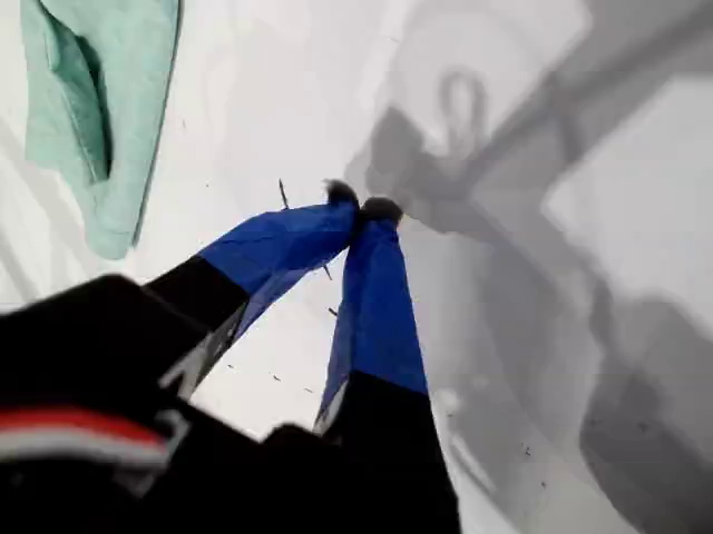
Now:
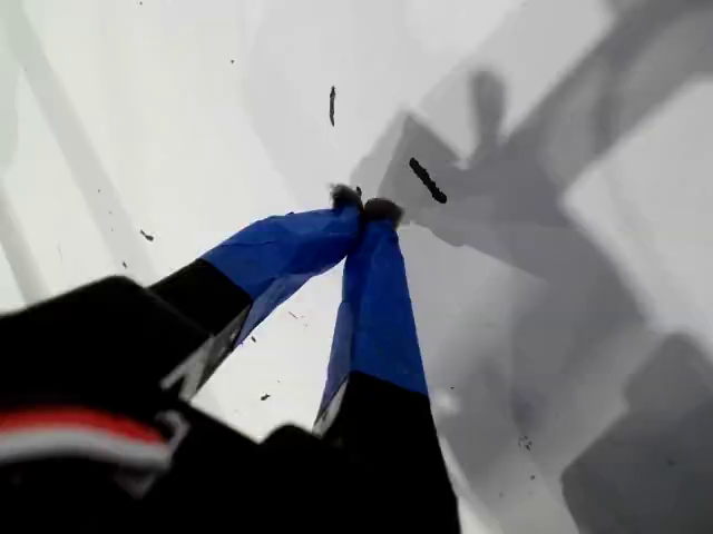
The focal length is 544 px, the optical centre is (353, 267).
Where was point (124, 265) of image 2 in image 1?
hidden
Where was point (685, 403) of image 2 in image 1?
[628, 353]
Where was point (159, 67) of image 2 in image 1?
[162, 209]
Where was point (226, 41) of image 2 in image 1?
[201, 171]
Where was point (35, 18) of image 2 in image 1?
[73, 205]
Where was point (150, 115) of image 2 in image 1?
[163, 251]
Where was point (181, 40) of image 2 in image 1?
[172, 183]
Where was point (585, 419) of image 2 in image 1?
[559, 403]
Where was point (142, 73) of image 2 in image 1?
[151, 220]
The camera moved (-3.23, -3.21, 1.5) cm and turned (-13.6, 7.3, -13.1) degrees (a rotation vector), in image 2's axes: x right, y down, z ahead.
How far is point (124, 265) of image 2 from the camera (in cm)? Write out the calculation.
Match in image 1: hidden, so can't triangulate
Depth ≈ 31.9 cm
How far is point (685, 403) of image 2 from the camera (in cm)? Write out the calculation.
Match in image 1: (628, 353)
Lens distortion: small
Corrected for the turn = (628, 353) rotated by (13.6, -7.3, 13.1) degrees = (531, 271)
Parallax in x = 531 - 685 = -154 px
Pixels from centre = 531 - 353 = 178 px
Depth = (focal length * move right - pixels from centre * move ahead) / parallax = (544 * (-3.23) - 178 * 1.5) / (-154) = (-1757.12 - 267) / (-154) = -2024.12 / (-154) = 13.1 cm
